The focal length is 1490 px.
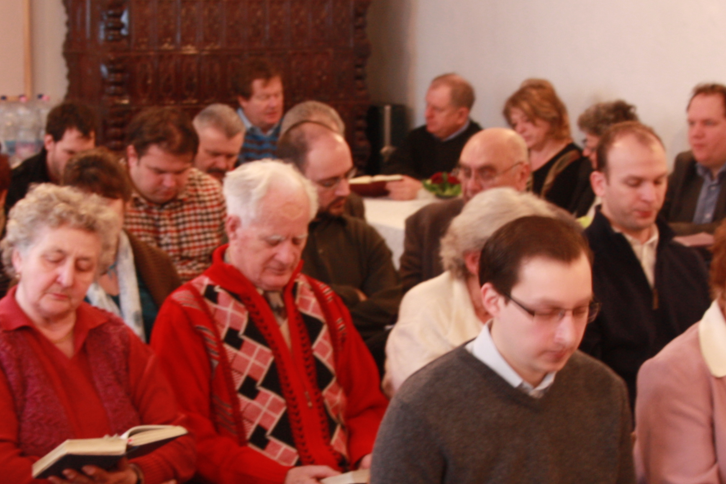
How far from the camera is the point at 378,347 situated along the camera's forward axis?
4460mm

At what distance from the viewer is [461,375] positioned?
2640 mm

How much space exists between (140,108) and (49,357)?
576 centimetres

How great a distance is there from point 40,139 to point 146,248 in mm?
5067

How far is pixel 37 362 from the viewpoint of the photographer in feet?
10.5

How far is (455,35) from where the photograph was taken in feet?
31.2

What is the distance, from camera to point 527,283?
2.60 meters

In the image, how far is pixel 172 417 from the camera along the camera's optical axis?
3.34 meters

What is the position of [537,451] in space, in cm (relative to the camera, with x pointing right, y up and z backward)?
(31, -37, -263)

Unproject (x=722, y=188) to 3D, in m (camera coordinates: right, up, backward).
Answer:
(1.69, 0.25, -7.19)

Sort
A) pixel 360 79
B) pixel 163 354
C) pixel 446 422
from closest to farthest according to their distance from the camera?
pixel 446 422 < pixel 163 354 < pixel 360 79

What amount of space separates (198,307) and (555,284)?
119cm

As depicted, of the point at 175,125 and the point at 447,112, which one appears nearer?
the point at 175,125

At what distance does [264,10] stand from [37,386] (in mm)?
6192

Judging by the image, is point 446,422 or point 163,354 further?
point 163,354

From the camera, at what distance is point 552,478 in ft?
8.65

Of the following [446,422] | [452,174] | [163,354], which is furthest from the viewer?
[452,174]

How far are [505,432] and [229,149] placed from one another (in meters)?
4.12

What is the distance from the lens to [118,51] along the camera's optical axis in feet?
28.7

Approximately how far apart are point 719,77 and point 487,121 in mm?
1894

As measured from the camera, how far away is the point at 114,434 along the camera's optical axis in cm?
325

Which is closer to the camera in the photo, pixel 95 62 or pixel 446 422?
pixel 446 422

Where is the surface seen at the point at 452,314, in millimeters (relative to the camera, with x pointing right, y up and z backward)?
(212, -175, -3588)
